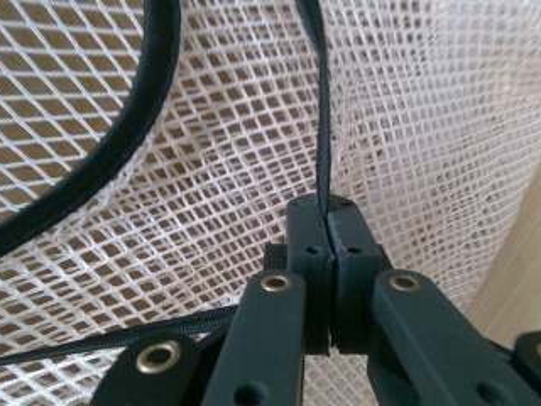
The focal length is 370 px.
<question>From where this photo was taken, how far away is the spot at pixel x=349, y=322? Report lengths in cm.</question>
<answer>Depth: 8.4 cm.</answer>
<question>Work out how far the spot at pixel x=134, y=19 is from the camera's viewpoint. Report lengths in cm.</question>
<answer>It's 11.7 cm away.</answer>
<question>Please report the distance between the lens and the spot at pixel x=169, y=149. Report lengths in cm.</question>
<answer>It's 13.5 cm away.</answer>
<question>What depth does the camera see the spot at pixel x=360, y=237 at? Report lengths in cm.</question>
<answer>Depth: 8.8 cm.</answer>
